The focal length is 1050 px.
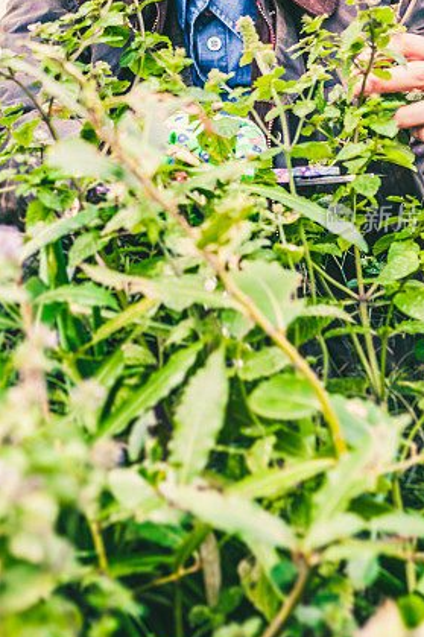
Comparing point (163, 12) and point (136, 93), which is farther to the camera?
point (163, 12)

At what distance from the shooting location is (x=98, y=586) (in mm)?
613

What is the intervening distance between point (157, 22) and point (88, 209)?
0.81 meters

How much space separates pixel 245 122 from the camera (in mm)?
1008

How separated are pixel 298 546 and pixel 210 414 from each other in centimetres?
10

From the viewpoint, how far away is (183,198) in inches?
30.4

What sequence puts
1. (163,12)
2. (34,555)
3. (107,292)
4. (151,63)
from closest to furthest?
1. (34,555)
2. (107,292)
3. (151,63)
4. (163,12)

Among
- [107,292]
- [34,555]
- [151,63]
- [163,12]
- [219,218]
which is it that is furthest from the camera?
[163,12]

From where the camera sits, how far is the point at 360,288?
0.88 m

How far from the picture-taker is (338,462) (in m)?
0.60

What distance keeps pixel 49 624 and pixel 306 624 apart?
5.9 inches

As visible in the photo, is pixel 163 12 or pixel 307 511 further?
pixel 163 12

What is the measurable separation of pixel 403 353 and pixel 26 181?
467 millimetres

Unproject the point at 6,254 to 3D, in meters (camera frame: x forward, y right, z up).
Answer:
(0.62, -0.12, 0.04)

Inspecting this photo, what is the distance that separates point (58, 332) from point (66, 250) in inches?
8.6

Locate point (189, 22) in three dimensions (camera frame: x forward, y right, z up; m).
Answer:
(1.80, -0.04, 0.52)

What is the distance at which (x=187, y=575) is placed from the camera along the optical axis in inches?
28.6

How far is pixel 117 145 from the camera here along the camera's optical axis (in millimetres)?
624

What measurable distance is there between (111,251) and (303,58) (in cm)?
99

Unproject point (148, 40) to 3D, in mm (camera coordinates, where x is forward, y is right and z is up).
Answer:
(952, -59, 258)

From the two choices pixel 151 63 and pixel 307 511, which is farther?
pixel 151 63

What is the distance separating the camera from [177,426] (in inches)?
25.0

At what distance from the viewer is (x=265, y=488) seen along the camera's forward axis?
0.60m
